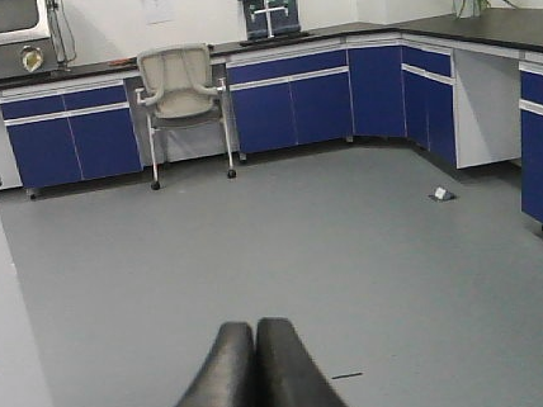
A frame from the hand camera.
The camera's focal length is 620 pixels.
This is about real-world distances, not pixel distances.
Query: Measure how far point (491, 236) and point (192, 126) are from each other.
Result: 2.03 metres
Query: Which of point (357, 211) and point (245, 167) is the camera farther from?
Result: Point (245, 167)
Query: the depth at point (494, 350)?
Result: 1.84 metres
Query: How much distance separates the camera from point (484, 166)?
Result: 3.40 metres
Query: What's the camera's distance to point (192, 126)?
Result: 3.91 metres
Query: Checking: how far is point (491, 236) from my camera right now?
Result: 2.57 metres
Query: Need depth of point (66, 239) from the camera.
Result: 3.22 metres
